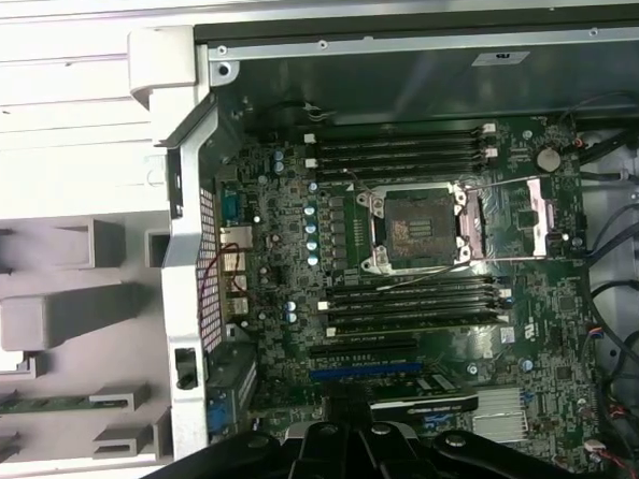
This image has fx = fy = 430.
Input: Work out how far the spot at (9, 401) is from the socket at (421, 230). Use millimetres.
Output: 374 mm or so.
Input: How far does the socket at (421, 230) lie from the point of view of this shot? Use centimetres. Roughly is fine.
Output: Close to 36 cm.
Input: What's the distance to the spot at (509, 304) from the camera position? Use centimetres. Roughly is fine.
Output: Around 34 cm.
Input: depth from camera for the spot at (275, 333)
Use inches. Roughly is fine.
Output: 14 in.
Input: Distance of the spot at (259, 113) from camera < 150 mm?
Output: No
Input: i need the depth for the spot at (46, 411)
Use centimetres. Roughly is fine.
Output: It's roughly 34 cm from the lens.
